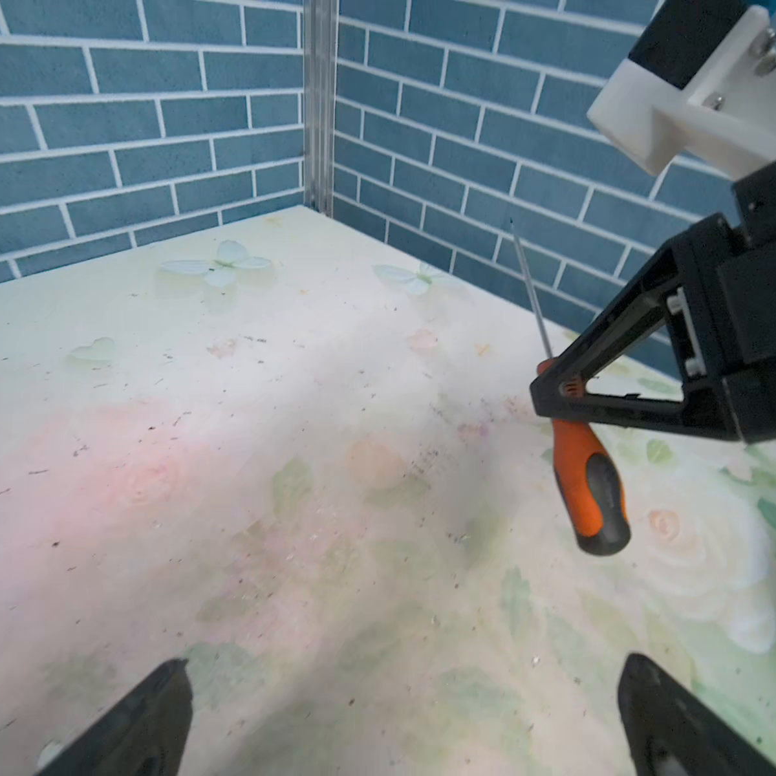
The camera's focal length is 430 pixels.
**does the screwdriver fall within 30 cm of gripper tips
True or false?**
True.

